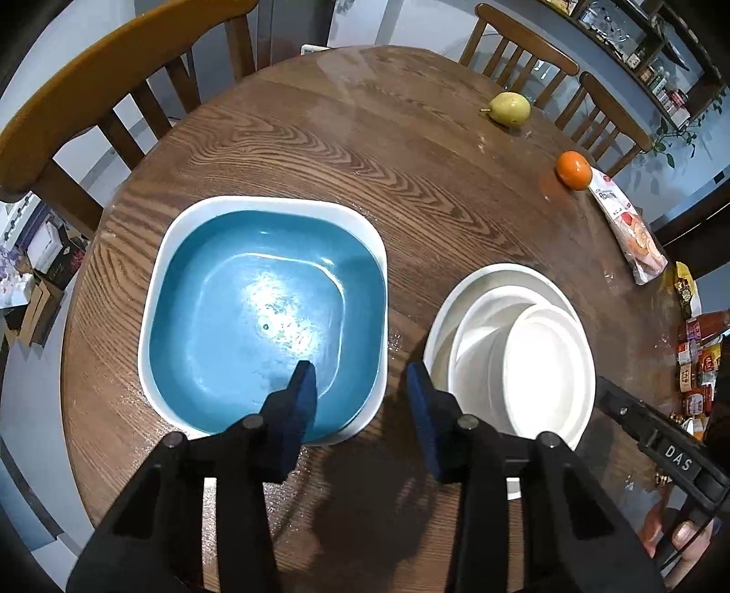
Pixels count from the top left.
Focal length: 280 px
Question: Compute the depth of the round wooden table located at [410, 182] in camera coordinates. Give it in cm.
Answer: 23.4

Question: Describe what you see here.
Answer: Black gripper fingers reach over a brown wooden table holding a blue basin with a white rim, some stacked white dishes, fruit and a plastic packet.

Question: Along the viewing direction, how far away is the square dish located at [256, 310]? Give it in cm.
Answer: 15.9

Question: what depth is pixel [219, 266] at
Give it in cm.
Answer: 15.6

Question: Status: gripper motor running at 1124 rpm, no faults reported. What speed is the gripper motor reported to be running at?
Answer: The gripper motor is running at 1124 rpm.

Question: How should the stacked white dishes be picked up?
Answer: Gently, one at a time from the top.

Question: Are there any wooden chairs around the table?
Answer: Yes, there are wooden chairs around it.

